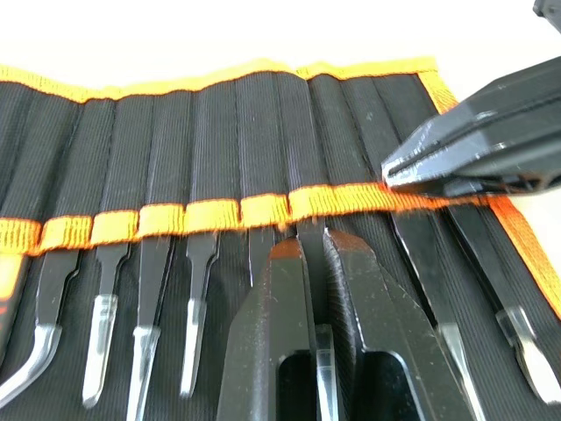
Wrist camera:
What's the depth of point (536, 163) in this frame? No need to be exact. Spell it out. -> four inches
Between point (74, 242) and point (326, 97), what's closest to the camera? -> point (74, 242)
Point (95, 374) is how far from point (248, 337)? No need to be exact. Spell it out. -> two inches
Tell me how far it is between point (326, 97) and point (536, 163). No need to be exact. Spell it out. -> three inches
